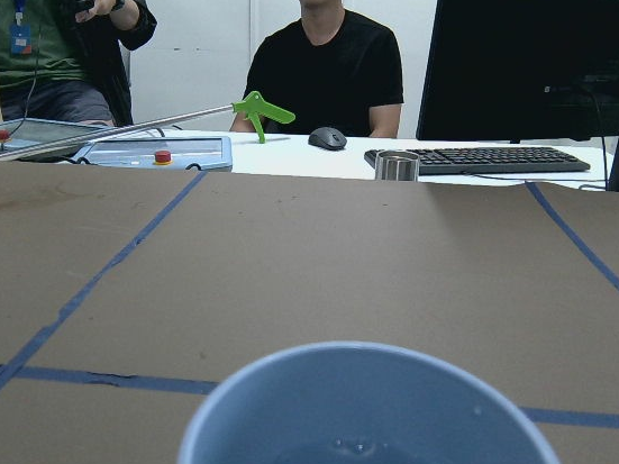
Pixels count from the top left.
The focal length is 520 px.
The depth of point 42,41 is 1544 mm.
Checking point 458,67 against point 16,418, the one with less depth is point 16,418.
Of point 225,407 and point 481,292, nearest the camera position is point 225,407.
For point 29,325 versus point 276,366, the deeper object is point 29,325.
